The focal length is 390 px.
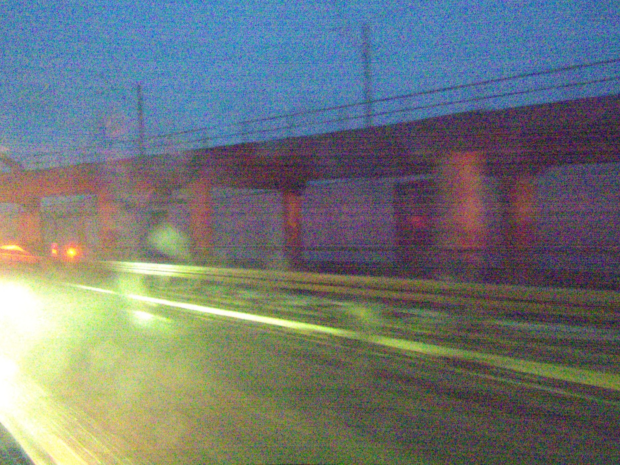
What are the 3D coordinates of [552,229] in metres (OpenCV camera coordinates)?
(13.81, -0.20, 22.57)

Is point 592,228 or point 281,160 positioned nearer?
point 281,160

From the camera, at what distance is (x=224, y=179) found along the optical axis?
20.2 meters

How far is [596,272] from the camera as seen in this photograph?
70.3 ft

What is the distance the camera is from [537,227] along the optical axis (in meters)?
16.7

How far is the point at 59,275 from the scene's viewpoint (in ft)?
48.5

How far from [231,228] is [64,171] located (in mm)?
18895

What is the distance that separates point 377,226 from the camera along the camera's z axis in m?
29.9

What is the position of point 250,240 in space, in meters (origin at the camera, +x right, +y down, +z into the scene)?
(-6.11, 0.73, 39.38)

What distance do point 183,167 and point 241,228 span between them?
20.8m

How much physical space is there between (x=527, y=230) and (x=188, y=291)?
46.9 ft

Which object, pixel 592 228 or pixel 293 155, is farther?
pixel 592 228

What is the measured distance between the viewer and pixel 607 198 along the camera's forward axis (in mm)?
20965

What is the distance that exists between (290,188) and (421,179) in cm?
950

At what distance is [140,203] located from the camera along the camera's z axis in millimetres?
54526

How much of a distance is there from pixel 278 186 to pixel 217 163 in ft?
17.5

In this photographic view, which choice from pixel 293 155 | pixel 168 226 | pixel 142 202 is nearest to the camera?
pixel 293 155

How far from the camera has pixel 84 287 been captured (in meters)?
11.5

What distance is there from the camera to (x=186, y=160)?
1951cm

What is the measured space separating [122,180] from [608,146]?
2410 cm

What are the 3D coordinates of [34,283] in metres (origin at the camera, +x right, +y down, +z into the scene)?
(-9.84, 1.78, 13.43)

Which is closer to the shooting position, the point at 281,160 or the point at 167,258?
the point at 281,160

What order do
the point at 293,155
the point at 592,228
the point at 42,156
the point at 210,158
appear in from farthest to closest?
the point at 42,156 → the point at 592,228 → the point at 210,158 → the point at 293,155
